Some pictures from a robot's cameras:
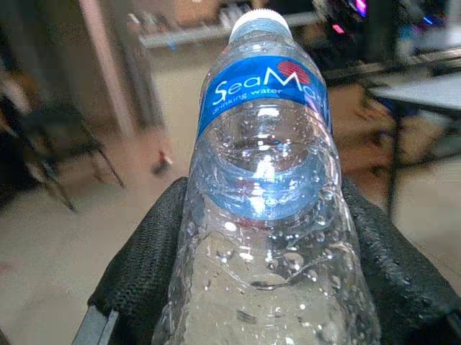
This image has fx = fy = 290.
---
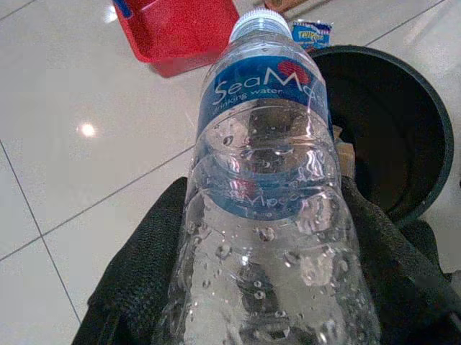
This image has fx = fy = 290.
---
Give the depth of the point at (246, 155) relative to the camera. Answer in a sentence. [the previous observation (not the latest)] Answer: The camera is separated from the point at (246, 155) by 8.0 centimetres.
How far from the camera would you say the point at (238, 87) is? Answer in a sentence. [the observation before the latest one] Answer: The depth at the point at (238, 87) is 9.3 centimetres.
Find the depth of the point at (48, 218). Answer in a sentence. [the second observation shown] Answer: The point at (48, 218) has a depth from the camera of 69.5 centimetres.
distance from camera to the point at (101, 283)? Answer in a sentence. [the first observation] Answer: The picture puts the point at (101, 283) at a depth of 6.4 centimetres.
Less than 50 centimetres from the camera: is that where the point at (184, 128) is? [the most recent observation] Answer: no
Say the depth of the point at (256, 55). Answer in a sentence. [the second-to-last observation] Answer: The point at (256, 55) appears at a camera distance of 10.1 centimetres.
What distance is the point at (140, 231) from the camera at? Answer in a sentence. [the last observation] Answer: The camera is separated from the point at (140, 231) by 7.4 centimetres.
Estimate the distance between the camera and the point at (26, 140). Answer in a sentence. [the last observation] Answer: Along the camera's viewing axis, the point at (26, 140) is 72.4 centimetres out.
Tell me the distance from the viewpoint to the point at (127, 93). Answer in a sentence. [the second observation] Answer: The depth of the point at (127, 93) is 70.5 centimetres.
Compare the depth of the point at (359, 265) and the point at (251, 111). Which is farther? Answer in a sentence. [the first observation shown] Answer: In terms of distance to the camera, between the point at (359, 265) and the point at (251, 111) the larger belongs to the point at (251, 111).
